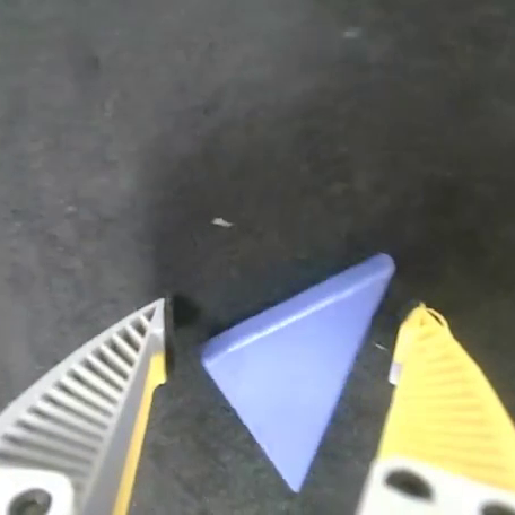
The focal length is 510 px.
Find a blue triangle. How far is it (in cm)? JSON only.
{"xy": [293, 369], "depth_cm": 11.9}
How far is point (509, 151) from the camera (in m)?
0.10
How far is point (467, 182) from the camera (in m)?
0.11
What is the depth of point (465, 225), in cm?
11.1
